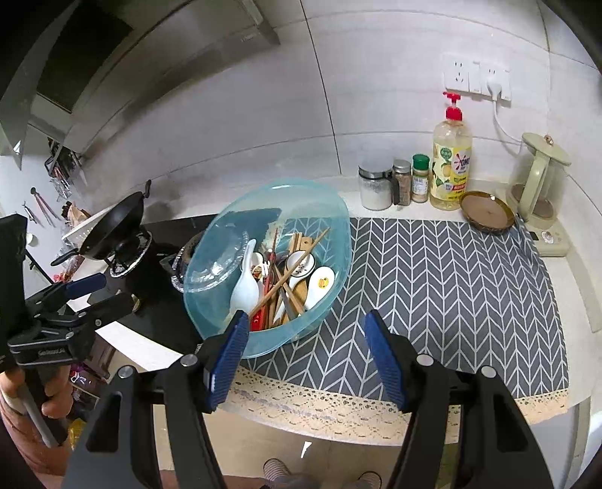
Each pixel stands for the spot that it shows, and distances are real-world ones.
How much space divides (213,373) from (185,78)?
26.35 inches

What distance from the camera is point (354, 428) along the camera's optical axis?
0.754ft

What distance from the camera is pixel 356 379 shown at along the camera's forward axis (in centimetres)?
27.8

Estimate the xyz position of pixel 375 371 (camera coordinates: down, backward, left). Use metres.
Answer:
(0.157, -0.280, -0.093)

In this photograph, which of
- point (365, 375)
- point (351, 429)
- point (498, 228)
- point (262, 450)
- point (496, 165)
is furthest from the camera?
point (262, 450)

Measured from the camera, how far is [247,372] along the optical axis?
12.34 inches

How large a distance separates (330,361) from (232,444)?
1012mm

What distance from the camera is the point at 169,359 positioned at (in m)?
0.357

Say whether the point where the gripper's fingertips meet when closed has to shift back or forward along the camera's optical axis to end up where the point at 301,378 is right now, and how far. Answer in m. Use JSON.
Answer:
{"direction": "forward", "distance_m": 0.167}

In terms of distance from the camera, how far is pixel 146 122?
0.515 metres

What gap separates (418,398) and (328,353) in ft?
0.876

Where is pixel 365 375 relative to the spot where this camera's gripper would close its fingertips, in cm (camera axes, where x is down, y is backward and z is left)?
(12.6, -14.9, -7.8)

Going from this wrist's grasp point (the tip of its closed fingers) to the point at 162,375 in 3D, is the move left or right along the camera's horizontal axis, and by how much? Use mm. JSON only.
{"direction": "left", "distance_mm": 60}

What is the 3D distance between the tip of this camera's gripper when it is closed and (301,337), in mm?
227

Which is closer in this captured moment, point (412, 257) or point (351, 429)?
point (351, 429)

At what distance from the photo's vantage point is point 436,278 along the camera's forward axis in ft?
1.154

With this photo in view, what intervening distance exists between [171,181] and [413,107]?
0.784 meters

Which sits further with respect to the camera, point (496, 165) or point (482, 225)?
point (496, 165)

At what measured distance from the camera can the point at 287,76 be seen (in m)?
0.397

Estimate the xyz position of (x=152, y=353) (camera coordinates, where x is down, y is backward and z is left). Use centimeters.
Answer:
(20.2, -37.3, 32.5)

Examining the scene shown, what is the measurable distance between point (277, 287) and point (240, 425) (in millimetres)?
959

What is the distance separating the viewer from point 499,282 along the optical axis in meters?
0.305

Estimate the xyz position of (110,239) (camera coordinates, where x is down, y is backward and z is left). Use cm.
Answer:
(-5.1, -50.8, 59.8)

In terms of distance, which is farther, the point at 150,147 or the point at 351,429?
the point at 150,147

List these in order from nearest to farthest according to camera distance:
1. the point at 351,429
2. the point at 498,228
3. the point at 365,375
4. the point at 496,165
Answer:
the point at 351,429 → the point at 365,375 → the point at 498,228 → the point at 496,165

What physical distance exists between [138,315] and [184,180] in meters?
0.470

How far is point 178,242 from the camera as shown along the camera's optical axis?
0.617m
